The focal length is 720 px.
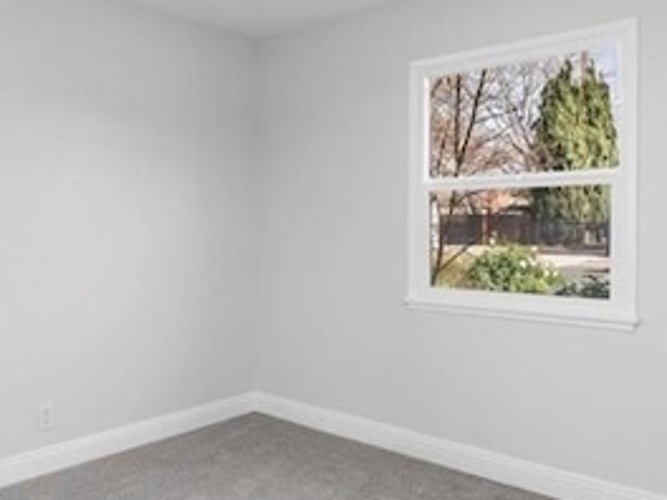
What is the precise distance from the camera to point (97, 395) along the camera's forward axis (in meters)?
4.09

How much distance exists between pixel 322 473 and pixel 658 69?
254 cm

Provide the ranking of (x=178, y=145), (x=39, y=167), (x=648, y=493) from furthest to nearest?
(x=178, y=145), (x=39, y=167), (x=648, y=493)

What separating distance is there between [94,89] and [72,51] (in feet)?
0.75

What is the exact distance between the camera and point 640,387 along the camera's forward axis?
10.5 feet

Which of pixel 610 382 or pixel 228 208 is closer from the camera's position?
pixel 610 382

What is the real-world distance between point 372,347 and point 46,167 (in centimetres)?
206

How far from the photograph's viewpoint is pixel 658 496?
3161 millimetres

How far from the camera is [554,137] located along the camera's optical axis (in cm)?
357

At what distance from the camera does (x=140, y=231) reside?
4.29m

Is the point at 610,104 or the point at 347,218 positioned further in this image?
the point at 347,218

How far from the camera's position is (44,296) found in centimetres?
385

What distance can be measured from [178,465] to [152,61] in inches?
91.3

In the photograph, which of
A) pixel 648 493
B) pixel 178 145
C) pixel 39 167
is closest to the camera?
pixel 648 493

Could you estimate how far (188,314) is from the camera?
457cm

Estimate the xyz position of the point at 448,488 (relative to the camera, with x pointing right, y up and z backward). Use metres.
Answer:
(0.57, -1.17, -3.60)

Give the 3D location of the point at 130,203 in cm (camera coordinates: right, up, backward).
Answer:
(-118, 28, -423)

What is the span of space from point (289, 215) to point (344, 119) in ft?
2.50

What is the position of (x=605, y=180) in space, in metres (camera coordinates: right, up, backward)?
(1.26, 0.33, -3.34)

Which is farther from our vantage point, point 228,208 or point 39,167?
point 228,208

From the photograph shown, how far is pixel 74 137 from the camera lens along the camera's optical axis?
3933 millimetres

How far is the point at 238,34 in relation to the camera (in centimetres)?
476

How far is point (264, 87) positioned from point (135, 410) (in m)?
2.24
